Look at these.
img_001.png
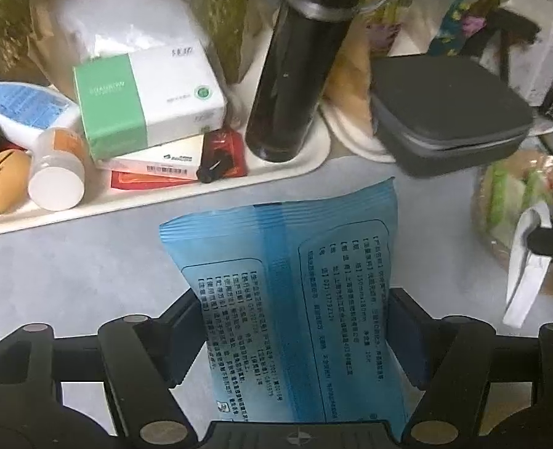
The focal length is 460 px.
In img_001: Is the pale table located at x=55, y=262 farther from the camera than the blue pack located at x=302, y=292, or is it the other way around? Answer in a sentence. Of the pale table located at x=55, y=262 and the blue pack located at x=302, y=292, the one sitting further away is the pale table.
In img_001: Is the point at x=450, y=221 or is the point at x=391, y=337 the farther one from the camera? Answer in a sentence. Checking the point at x=450, y=221 against the point at x=391, y=337, the farther from the camera turns out to be the point at x=450, y=221.
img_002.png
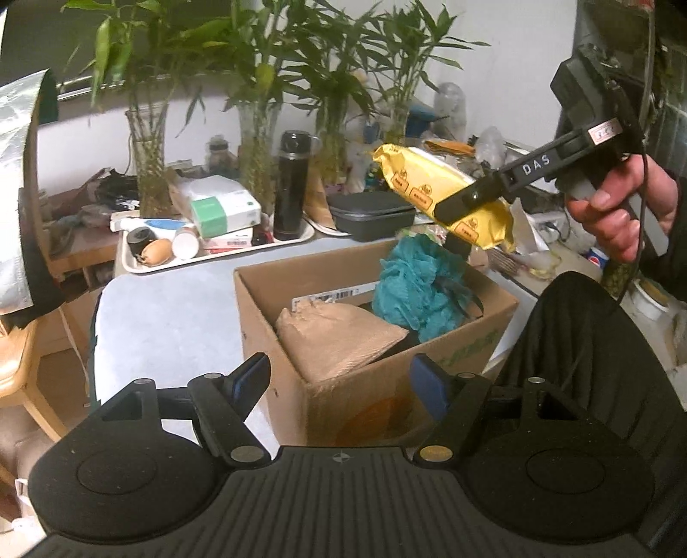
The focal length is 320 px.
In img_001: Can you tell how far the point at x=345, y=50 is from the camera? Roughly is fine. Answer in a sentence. Measured from the camera, the point at x=345, y=50 is 0.45 meters away.
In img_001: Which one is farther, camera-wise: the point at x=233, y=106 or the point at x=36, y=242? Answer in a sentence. Of the two, the point at x=233, y=106 and the point at x=36, y=242, the farther is the point at x=233, y=106.
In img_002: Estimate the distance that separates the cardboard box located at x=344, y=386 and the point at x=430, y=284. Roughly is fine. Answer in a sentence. Measured point to point, the cardboard box located at x=344, y=386 and the point at x=430, y=284 are 0.16 meters apart.
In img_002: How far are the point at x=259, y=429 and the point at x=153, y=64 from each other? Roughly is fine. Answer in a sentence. The distance of the point at x=259, y=429 from the point at x=153, y=64 is about 0.67 meters.
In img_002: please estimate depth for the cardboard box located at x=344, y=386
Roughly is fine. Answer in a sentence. The cardboard box located at x=344, y=386 appears at a camera distance of 0.21 meters.
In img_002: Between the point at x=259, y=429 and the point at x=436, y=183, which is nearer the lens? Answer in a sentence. Of the point at x=436, y=183 and the point at x=259, y=429, the lower depth value goes to the point at x=436, y=183.
